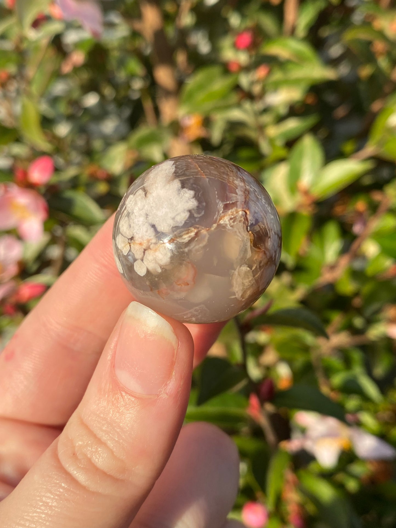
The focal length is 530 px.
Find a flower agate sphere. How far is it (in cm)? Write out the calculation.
Pixel: (197, 239)
Opposite edges: (127, 191), (265, 287)
Size in pixels = √((265 - 127)² + (287 - 191)²) = 168 px
Real size ≈ 3.3 cm
Distance = focal length × real size / size in pixels = 530 × 3.3 / 168 = 10.4 cm
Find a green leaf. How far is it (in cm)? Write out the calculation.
Pixel: (293, 320)
Opposite edges: (255, 317), (322, 324)
Size in pixels = √((322 - 255)² + (324 - 317)²) = 67 px
Real size ≈ 1.8 cm
Distance = focal length × real size / size in pixels = 530 × 1.8 / 67 = 14.2 cm
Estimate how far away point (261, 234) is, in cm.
10.5
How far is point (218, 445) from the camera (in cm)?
15.2
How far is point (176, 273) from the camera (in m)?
0.10
